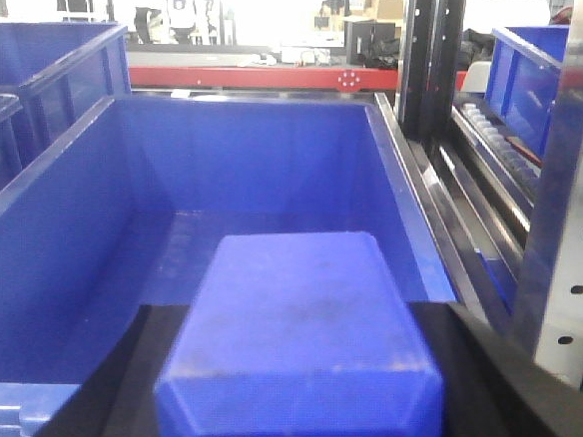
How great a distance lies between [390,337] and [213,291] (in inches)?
1.32

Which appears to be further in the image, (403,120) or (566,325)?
(403,120)

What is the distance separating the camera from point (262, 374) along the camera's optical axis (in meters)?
0.068

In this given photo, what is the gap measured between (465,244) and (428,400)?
650 mm

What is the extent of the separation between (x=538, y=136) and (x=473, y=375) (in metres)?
0.918

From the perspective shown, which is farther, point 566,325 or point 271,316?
point 566,325

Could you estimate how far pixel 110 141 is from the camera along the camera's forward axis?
0.608m

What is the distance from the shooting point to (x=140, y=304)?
1.789 ft

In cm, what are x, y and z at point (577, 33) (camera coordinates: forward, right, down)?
(35.0, 20.5, -13.3)

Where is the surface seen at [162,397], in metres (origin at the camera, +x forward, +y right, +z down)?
(0.067, -0.017, 0.024)

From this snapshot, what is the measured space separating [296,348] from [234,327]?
0.012 meters

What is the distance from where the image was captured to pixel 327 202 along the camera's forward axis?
700mm

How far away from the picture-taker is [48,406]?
0.254 meters

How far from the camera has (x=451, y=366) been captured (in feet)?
0.286

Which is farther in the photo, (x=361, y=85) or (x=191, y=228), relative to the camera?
(x=361, y=85)

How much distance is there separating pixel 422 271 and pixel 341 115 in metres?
0.342

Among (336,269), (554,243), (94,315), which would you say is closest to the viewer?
(336,269)

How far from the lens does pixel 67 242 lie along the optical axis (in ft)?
1.638

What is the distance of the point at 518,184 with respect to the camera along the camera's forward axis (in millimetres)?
788

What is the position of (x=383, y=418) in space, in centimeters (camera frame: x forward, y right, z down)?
(6.4, 1.2, 2.6)

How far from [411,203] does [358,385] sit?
37.0 centimetres

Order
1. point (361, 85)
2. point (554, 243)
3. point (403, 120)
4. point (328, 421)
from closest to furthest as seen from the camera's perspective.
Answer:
point (328, 421), point (554, 243), point (403, 120), point (361, 85)

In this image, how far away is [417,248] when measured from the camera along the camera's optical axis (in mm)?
368
